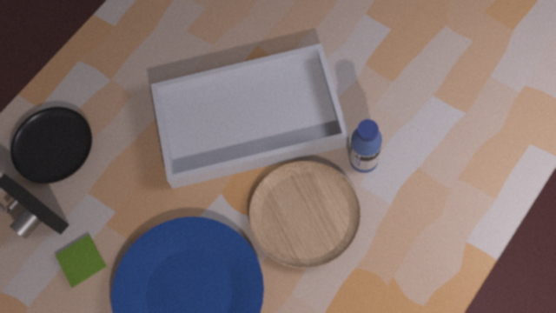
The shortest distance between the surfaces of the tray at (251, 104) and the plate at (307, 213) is 0.4 inches.
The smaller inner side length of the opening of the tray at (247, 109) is 6.2 inches.
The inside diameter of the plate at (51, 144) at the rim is 5.4 inches.
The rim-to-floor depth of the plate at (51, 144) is 0.4 inches.
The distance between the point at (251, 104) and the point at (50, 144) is 13.5 inches.
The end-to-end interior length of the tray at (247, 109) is 10.8 inches.
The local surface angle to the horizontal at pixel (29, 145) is 0°.
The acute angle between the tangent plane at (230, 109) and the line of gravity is 90°.
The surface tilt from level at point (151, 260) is 19°.
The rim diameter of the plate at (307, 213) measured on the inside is 6.6 inches.
